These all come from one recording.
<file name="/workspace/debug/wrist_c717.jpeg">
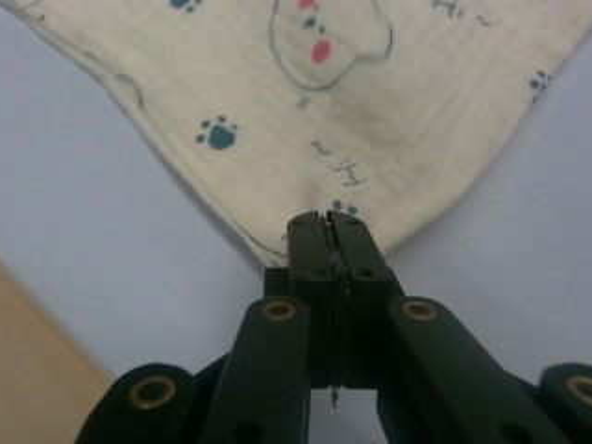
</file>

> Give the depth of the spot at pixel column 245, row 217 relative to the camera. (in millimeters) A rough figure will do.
Around 137 mm
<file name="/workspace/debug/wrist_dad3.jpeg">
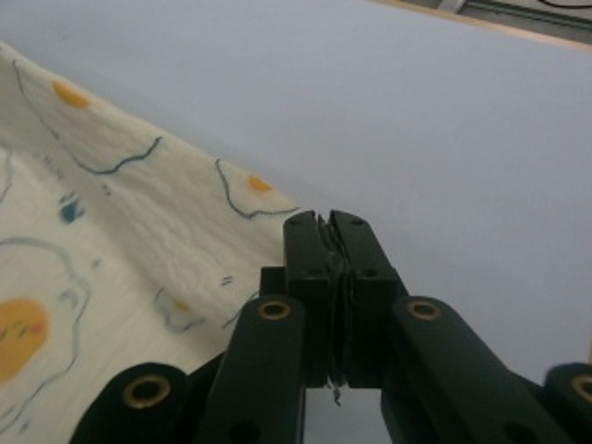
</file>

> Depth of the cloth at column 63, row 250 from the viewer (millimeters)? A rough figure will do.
Around 188 mm
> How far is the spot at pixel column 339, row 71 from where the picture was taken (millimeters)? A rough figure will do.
Around 251 mm
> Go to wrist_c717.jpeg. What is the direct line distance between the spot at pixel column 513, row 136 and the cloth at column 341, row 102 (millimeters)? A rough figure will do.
Around 65 mm
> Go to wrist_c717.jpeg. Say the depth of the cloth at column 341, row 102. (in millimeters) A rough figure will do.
Around 163 mm
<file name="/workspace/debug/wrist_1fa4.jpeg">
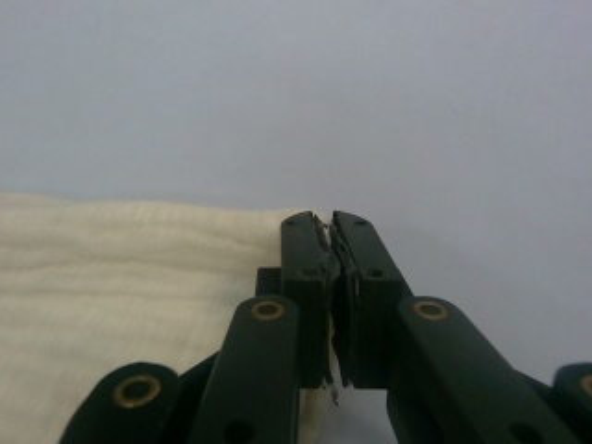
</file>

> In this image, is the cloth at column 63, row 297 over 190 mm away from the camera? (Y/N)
N
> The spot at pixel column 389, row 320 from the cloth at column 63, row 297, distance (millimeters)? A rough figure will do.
Around 94 mm
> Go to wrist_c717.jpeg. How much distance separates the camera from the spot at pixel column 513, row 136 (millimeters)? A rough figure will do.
Around 146 mm
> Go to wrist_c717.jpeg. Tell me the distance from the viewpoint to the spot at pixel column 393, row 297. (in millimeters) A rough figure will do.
Around 81 mm
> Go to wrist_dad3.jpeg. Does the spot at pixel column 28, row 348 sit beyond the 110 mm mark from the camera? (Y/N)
Y
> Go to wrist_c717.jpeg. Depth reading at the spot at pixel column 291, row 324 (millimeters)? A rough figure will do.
Around 72 mm
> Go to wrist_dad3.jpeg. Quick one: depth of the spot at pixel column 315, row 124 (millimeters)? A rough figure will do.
Around 228 mm
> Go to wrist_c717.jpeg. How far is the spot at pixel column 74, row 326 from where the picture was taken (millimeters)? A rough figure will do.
Around 131 mm
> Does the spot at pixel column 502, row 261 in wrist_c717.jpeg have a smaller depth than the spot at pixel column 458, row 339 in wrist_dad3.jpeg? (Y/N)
N
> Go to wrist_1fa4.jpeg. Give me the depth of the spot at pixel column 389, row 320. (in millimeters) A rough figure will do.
Around 74 mm
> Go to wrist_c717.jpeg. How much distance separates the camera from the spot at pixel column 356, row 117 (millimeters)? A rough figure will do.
Around 161 mm
